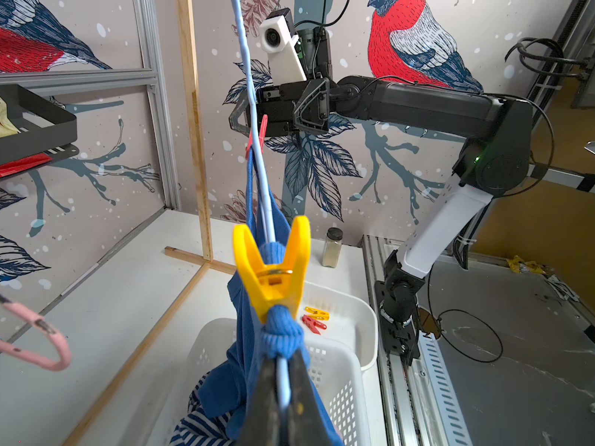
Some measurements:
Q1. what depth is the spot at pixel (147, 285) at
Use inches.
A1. 23.5in

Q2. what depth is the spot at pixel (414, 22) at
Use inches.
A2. 24.0in

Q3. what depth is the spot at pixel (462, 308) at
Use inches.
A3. 26.9in

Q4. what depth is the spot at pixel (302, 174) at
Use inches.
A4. 32.7in

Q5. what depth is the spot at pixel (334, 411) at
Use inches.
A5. 16.2in

